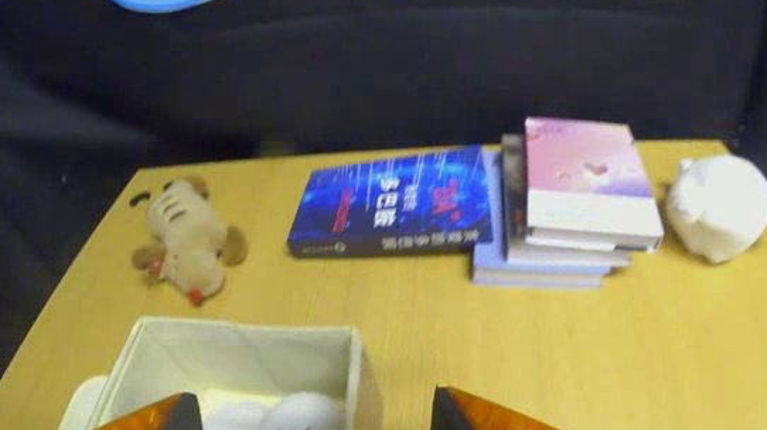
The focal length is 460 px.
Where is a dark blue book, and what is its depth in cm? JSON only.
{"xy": [391, 207], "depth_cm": 59.7}
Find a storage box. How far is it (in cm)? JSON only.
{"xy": [227, 362], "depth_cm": 40.8}
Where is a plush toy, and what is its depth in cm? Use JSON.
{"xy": [201, 245], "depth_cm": 61.8}
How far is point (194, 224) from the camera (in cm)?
64.1
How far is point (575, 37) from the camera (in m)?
0.657
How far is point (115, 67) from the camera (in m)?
0.796
